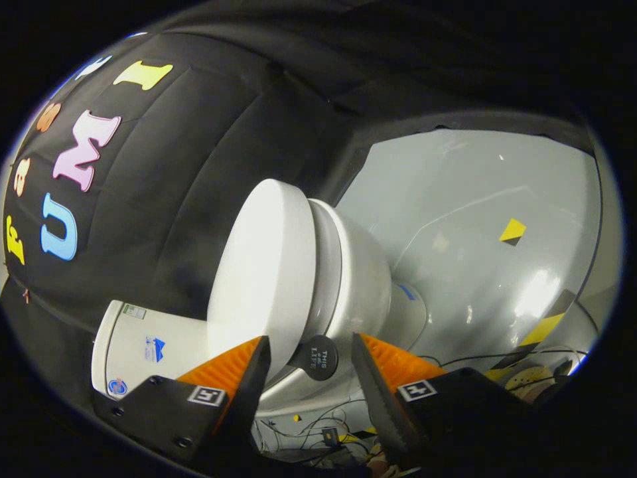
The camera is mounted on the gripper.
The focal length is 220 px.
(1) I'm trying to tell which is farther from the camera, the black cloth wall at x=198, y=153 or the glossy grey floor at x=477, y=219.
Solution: the black cloth wall
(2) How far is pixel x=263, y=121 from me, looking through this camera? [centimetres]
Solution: approx. 64.3 cm
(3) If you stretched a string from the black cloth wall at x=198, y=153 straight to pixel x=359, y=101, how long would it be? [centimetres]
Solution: approx. 59.1 cm
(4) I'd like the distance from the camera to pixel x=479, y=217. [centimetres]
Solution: approx. 28.9 cm
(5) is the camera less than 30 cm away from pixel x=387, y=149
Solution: no
